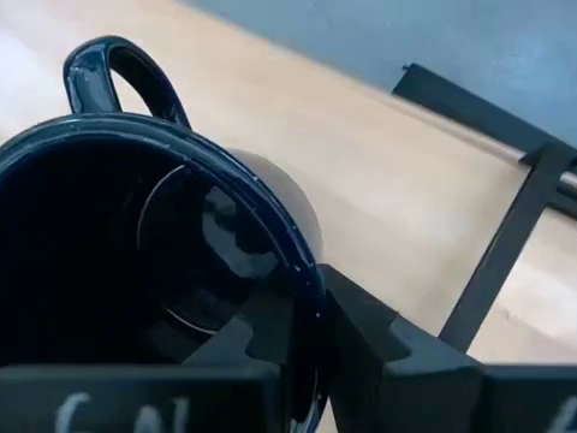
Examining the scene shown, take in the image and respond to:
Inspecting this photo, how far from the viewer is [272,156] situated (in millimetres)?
229

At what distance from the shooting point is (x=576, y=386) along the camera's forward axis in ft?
0.119

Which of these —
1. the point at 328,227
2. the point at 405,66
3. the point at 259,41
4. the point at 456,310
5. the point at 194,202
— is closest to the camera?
the point at 194,202

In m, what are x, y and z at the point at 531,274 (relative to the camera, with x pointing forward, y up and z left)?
(0.345, -0.050, -0.209)

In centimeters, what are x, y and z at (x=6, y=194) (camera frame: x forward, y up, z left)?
(10.2, 0.6, 7.7)

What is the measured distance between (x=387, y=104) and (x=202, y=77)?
11.8 centimetres

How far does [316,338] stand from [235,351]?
31 millimetres

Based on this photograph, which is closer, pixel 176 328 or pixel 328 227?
pixel 176 328

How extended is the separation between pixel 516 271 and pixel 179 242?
31.4 cm

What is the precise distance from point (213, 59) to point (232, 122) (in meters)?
0.048

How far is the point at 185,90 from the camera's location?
25.0 centimetres

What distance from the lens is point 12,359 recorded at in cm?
10.9

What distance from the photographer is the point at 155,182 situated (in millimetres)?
142

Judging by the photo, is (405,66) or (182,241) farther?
(405,66)

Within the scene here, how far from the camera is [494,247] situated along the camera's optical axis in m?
0.177

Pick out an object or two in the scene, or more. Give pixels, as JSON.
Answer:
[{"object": "handle", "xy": [124, 72]}]

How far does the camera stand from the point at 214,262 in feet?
0.471

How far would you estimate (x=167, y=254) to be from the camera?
146mm
